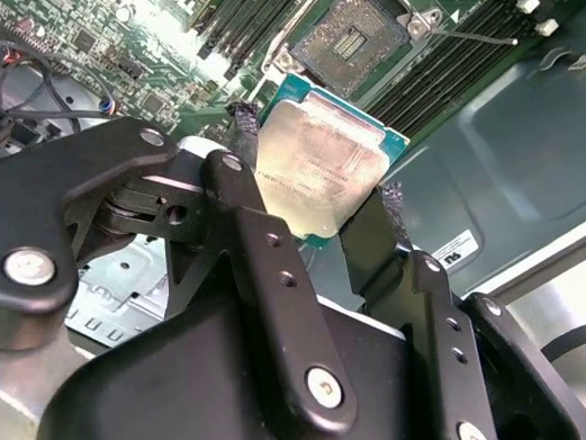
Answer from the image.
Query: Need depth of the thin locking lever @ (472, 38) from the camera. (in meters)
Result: Roughly 0.281 m from the viewpoint.
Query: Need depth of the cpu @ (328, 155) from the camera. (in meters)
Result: Roughly 0.141 m from the viewpoint.
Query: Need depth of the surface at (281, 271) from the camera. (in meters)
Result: Roughly 0.080 m from the viewpoint.
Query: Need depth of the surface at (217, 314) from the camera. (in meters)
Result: Roughly 0.074 m from the viewpoint.
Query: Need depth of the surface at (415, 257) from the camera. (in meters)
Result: Roughly 0.124 m from the viewpoint.
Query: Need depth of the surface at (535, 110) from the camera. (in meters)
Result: Roughly 0.263 m from the viewpoint.
